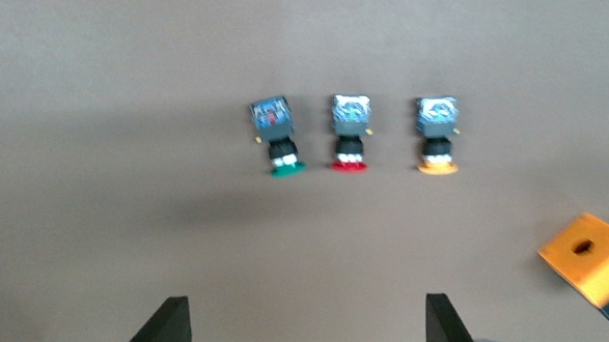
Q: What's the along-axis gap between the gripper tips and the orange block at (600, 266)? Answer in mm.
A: About 216 mm, forward only.
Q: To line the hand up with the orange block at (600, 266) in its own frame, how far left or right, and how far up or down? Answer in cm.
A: Move 27.3 cm to the right and 7.5 cm down.
